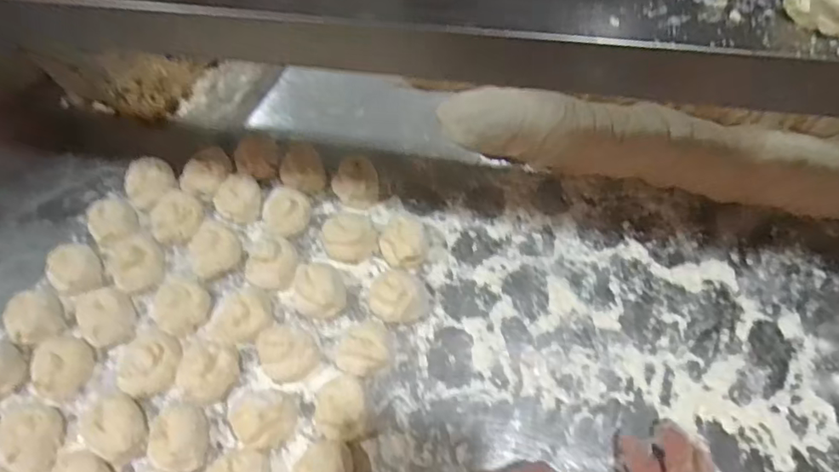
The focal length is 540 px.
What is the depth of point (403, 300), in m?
0.515
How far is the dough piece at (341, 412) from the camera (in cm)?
48.4
